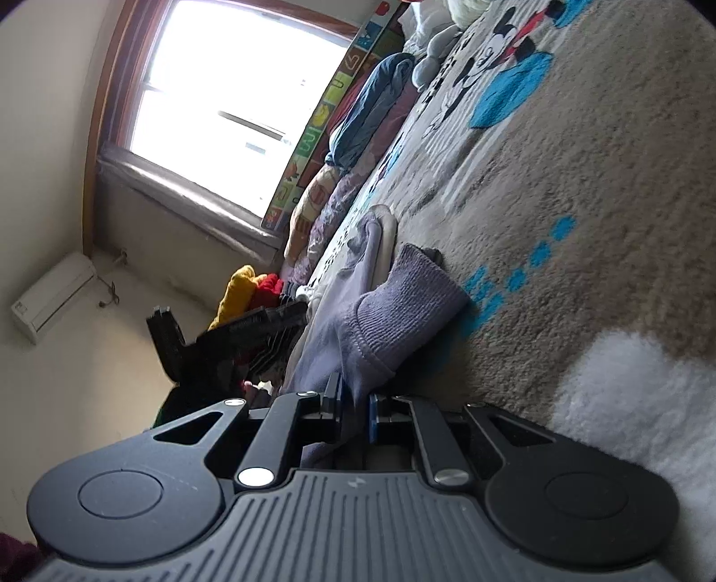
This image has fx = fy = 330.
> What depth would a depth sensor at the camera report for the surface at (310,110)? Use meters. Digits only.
1.67
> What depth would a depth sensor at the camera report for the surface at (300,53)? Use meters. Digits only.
1.48
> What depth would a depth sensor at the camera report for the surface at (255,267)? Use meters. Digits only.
2.09
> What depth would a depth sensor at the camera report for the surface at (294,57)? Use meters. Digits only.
1.49
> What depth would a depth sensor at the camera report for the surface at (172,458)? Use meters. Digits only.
0.06
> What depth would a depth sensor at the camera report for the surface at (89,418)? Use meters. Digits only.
1.48
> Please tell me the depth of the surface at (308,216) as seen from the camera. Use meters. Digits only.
1.55
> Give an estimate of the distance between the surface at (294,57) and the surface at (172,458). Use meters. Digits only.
2.03
